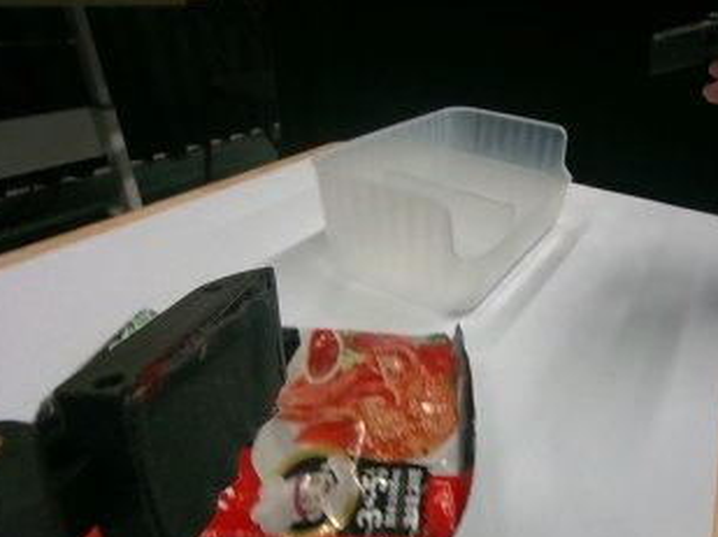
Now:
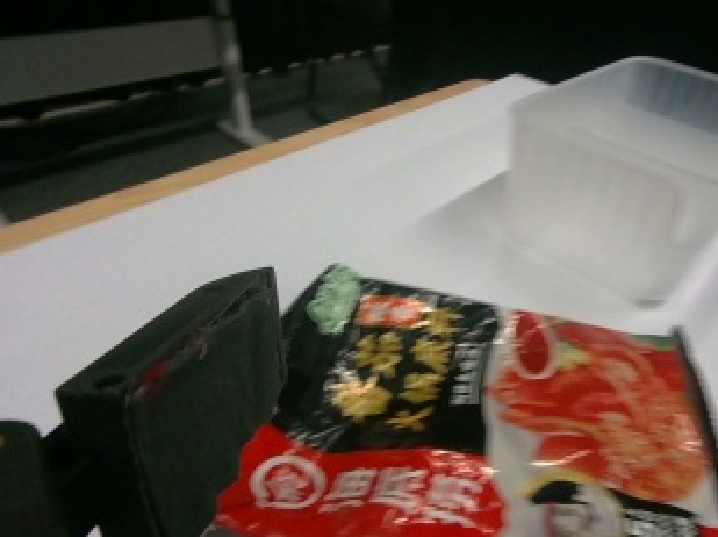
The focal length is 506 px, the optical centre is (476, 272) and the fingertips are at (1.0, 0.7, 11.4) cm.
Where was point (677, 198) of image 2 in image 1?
[448, 217]
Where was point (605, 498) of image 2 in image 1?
[346, 463]
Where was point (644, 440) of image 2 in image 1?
[399, 415]
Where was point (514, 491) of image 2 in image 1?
[270, 471]
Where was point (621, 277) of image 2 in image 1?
[426, 293]
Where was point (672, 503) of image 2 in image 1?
[411, 461]
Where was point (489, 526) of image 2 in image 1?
[244, 504]
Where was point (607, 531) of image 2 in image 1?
[343, 489]
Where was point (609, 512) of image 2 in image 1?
[347, 474]
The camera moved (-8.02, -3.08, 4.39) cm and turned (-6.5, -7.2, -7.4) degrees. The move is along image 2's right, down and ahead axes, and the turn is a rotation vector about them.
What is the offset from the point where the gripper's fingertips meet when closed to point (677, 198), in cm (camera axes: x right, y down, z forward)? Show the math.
Same point in image 1: (448, 217)
Lens distortion: small
Corrected for the turn = (448, 217) rotated by (6.5, 7.2, 7.4) degrees = (523, 159)
Parallax in x = 523 − 677 = -154 px
Pixels from centre = 523 − 476 = 47 px
Depth = (focal length × move right − pixels from centre × move ahead) / parallax = (506 × (-8.02) − 47 × 4.39) / (-154) = (-4058.12 − 206.33) / (-154) = -4264.45 / (-154) = 27.7 cm
Right of the camera = (x − centre x) × depth / focal length = (677 − 476) × 27.7 / 506 = 11.0 cm
Down from the camera = (y − centre y) × depth / focal length = (198 − 272) × 27.7 / 506 = -4.1 cm
From the fingertips = (right, down, depth) − fingertips = (11.0, -4.1, 27.7) − (1.0, 0.7, 11.4) = (10.0, -4.8, 16.3) cm
Is that point where the fingertips would close? no
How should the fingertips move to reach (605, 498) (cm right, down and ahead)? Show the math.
Same point in image 1: (346, 463)
Lens distortion: small
Corrected for the turn = (346, 463) rotated by (6.5, 7.2, 7.4) degrees = (397, 383)
Parallax in x = 397 − 605 = -208 px
Pixels from centre = 397 − 476 = -79 px
Depth = (focal length × move right − pixels from centre × move ahead) / parallax = (506 × (-8.02) − (-79) × 4.39) / (-208) = (-4058.12 − (-346.81)) / (-208) = -3711.31 / (-208) = 17.8 cm
Right of the camera = (x − centre x) × depth / focal length = (605 − 476) × 17.8 / 506 = 4.5 cm
Down from the camera = (y − centre y) × depth / focal length = (498 − 272) × 17.8 / 506 = 8.0 cm
From the fingertips = (right, down, depth) − fingertips = (4.5, 8.0, 17.8) − (1.0, 0.7, 11.4) = (3.5, 7.3, 6.4) cm
Is that point where the fingertips would close? no
